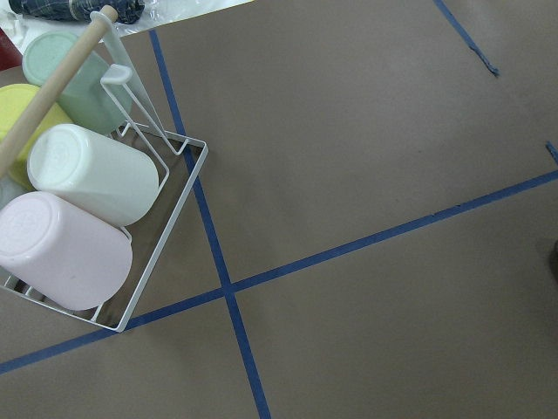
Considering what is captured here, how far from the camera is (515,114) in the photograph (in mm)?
494

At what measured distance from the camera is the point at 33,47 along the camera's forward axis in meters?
0.346

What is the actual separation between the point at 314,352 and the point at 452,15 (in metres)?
0.493

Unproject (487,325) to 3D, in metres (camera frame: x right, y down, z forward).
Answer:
(0.203, 0.110, 0.394)

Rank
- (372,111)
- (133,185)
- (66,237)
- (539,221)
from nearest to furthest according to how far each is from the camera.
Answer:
(66,237) → (133,185) → (539,221) → (372,111)

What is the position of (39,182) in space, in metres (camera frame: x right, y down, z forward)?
(-0.177, -0.022, 0.299)

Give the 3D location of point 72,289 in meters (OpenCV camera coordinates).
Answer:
(-0.153, 0.057, 0.300)

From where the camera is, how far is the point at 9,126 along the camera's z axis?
1.033ft

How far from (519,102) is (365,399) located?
1.306 ft

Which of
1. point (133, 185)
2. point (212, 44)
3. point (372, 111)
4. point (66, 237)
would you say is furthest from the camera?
point (212, 44)

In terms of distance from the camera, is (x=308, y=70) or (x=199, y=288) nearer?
(x=199, y=288)

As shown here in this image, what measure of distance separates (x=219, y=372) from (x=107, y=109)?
267 millimetres

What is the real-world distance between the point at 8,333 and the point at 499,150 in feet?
1.869

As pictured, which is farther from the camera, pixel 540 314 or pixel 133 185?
pixel 540 314

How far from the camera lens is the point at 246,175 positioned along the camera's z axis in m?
0.474

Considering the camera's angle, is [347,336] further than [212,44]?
No

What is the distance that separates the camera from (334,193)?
460 mm

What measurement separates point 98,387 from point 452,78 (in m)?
0.535

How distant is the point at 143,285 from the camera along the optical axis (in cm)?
42.2

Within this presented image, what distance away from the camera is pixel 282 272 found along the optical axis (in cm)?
42.4

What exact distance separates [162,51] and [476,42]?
42.6 cm

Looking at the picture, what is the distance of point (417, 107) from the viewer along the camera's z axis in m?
0.503

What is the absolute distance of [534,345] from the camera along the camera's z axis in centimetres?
38.5
